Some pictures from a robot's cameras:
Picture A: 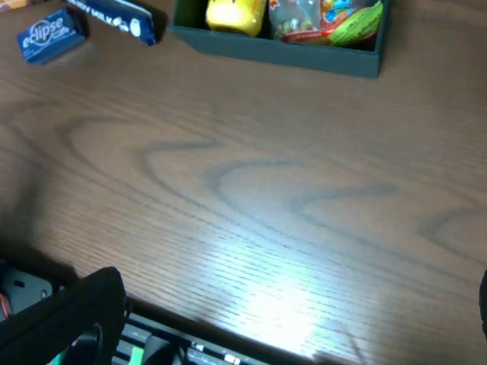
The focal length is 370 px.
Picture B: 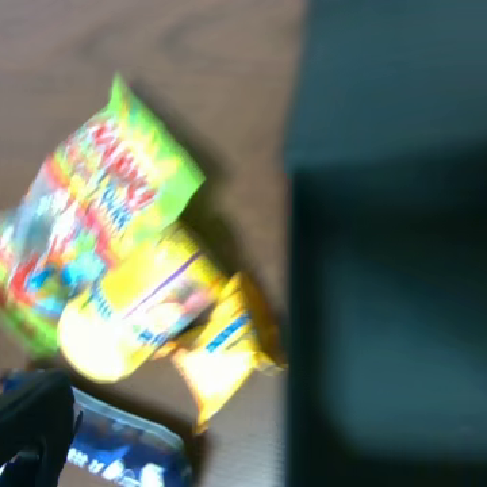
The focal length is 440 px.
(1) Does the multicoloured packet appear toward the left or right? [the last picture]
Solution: Left.
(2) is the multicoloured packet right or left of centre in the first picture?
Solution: Right.
